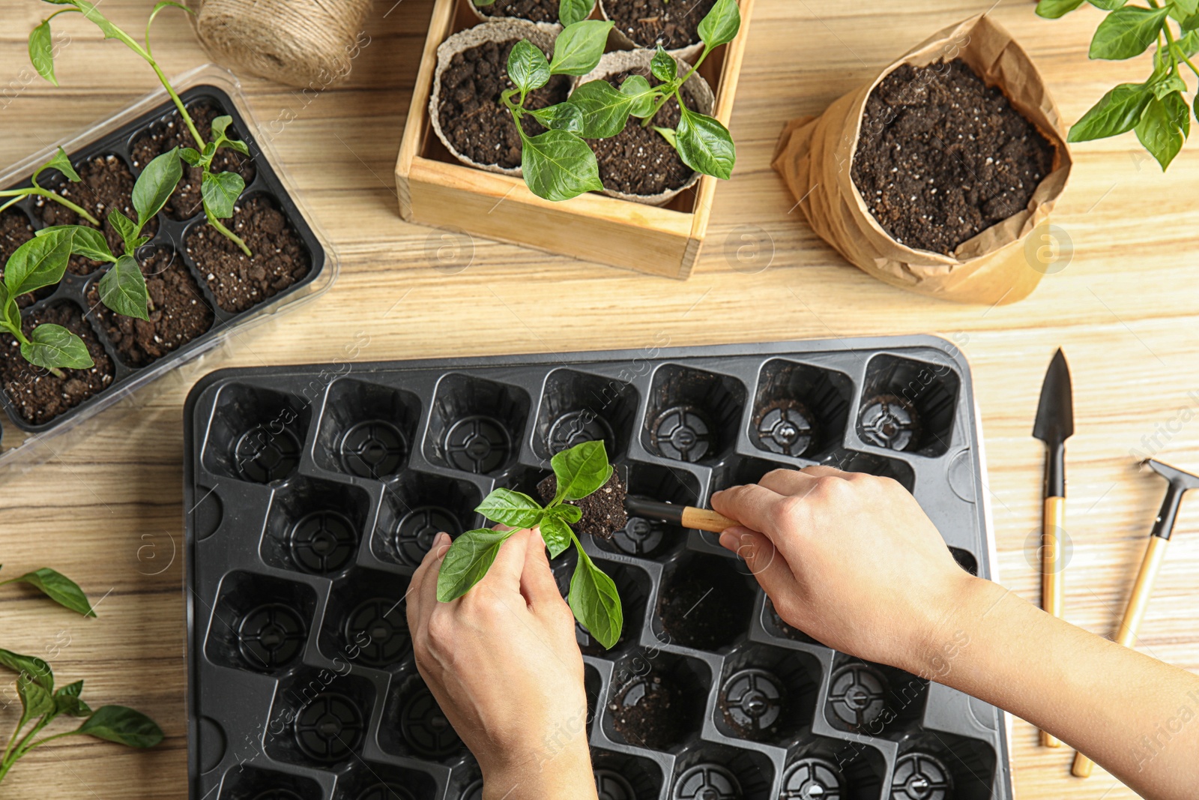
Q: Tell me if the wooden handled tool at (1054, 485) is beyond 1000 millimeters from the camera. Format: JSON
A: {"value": false}
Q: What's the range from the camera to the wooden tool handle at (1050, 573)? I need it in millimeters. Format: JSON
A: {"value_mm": 565}
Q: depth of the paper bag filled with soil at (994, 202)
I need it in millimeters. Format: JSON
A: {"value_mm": 539}
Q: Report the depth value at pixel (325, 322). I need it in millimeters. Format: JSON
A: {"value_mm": 581}
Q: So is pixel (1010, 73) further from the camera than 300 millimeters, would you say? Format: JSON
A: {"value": true}
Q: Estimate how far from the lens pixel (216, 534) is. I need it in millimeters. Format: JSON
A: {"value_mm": 507}
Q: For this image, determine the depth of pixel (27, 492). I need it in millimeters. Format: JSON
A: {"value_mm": 559}
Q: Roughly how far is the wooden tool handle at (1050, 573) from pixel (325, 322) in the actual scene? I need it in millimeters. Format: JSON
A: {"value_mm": 426}
